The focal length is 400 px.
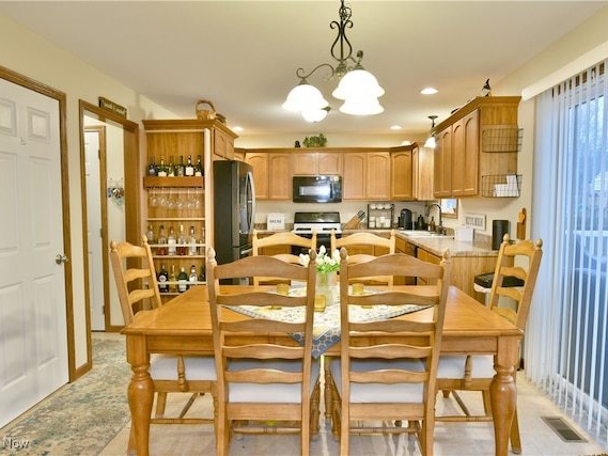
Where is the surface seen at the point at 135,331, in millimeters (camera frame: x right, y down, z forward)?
(-703, 432, 1671)

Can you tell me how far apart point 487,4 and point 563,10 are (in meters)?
0.45

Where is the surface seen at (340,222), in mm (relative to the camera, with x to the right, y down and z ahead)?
(563, -82, 6124)

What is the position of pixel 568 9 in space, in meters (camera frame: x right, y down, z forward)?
(1.45, -1.20, 2.15)

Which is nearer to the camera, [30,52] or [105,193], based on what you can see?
[30,52]

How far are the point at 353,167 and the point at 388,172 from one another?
20.7 inches

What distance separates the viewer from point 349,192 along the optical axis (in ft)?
19.4

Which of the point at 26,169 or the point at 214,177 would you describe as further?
the point at 214,177

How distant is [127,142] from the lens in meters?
3.93

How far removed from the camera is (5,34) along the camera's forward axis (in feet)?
7.64

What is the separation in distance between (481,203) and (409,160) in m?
2.00

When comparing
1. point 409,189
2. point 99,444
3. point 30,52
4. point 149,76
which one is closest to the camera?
point 99,444

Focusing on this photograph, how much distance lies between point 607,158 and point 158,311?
2.48m

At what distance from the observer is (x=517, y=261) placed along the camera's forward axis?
3.10 meters

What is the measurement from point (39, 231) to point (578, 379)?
3.50m

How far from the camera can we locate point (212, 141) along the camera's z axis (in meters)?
4.10

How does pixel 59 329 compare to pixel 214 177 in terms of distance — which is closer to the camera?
pixel 59 329

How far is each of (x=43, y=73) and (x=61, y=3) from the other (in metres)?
0.64

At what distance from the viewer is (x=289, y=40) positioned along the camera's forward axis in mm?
2584

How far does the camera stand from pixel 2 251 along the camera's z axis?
7.55 ft

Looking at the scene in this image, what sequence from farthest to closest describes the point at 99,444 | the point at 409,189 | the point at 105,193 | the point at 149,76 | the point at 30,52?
1. the point at 409,189
2. the point at 105,193
3. the point at 149,76
4. the point at 30,52
5. the point at 99,444

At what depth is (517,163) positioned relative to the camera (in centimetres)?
310

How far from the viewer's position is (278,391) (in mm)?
1643
